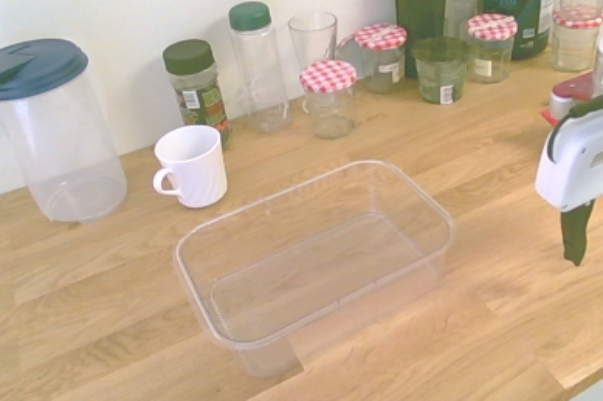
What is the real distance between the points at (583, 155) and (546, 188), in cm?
4.5
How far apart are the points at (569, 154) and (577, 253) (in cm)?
14.6
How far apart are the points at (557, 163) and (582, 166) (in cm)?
2.1
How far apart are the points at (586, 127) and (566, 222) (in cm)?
12.6
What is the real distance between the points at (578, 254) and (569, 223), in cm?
3.6
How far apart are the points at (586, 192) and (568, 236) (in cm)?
8.2
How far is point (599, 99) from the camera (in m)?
0.512
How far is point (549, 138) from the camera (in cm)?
50.8
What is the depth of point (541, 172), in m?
0.538
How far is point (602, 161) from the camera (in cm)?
53.1
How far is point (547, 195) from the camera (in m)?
0.539
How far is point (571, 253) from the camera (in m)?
0.620
